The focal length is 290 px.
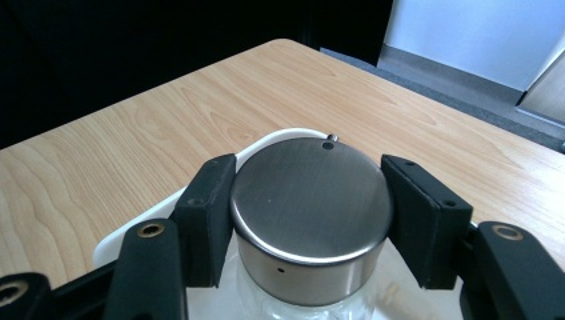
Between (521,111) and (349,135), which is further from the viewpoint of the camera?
(521,111)

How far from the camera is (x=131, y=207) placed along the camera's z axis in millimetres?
243

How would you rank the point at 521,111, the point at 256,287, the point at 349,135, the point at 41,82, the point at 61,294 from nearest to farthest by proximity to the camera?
1. the point at 61,294
2. the point at 256,287
3. the point at 349,135
4. the point at 41,82
5. the point at 521,111

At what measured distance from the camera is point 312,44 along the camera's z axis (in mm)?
1365

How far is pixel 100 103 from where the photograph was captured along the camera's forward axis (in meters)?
0.991

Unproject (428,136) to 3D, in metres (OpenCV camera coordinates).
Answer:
(0.150, -0.025, 0.294)

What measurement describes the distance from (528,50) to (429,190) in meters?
1.688

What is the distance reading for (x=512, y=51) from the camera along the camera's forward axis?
1.324 metres

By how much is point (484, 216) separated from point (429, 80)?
5.267 feet

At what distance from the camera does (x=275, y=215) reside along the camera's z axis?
72 mm

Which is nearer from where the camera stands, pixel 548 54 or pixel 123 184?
pixel 123 184

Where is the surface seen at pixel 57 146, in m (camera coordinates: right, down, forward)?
(-0.236, -0.016, 0.303)

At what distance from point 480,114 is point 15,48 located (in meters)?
1.767

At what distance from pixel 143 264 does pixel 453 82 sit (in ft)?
5.999

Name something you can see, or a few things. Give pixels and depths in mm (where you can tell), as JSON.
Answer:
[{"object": "round brushed-steel lid", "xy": [309, 200], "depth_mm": 75}, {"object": "glass jar", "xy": [267, 302]}, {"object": "white plastic tray", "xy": [111, 248], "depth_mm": 107}]

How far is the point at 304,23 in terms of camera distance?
1.311 meters

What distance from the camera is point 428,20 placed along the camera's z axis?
1.542 meters

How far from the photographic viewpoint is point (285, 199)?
0.075m
